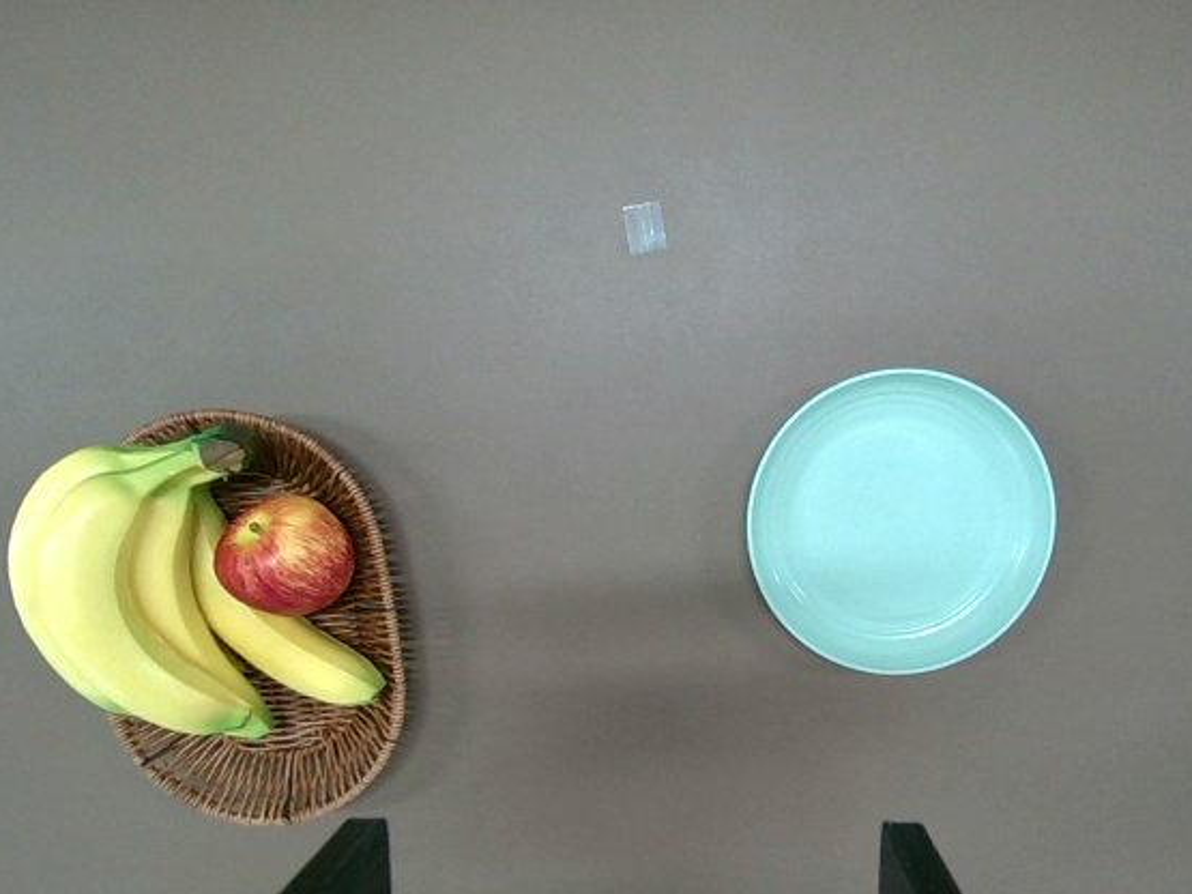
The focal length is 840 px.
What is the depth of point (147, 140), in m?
0.53
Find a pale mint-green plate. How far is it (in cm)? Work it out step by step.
Position in the image: (900, 495)
Edges: (748, 522), (1055, 522)
Size in pixels = 1055 - 748 = 307 px
Physical size ~ 19.6 cm
Distance from the camera = focal length * physical size / size in pixels = 840 * 19.6 / 307 = 53.6 cm
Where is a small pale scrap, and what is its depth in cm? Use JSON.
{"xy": [647, 237], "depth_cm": 53.1}
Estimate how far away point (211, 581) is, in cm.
50.8
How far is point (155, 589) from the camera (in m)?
0.48
